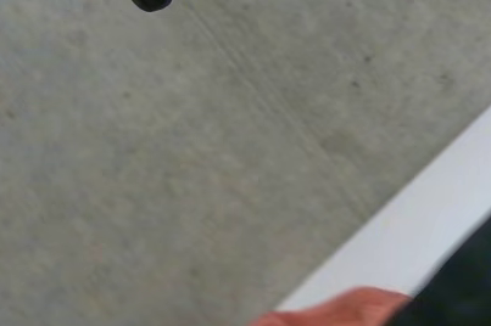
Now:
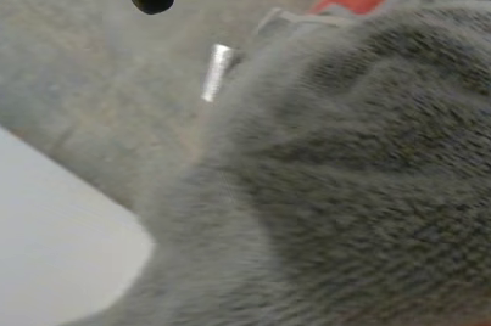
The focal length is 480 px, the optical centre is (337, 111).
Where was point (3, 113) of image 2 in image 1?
out of view
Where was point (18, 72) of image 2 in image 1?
out of view
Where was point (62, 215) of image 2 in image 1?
out of view
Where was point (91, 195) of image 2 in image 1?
out of view
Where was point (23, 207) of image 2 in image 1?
out of view
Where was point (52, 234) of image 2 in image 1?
out of view
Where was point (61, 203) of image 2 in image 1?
out of view
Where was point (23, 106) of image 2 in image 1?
out of view
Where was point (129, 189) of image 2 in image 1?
out of view
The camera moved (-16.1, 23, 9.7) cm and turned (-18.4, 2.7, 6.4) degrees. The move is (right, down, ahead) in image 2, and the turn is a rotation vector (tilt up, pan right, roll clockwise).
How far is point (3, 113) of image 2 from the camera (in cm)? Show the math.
Same point in image 1: out of view, so can't triangulate
Depth by eye ≈ 44.6 cm
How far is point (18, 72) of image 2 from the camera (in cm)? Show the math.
Same point in image 1: out of view, so can't triangulate
Depth by eye ≈ 44.4 cm
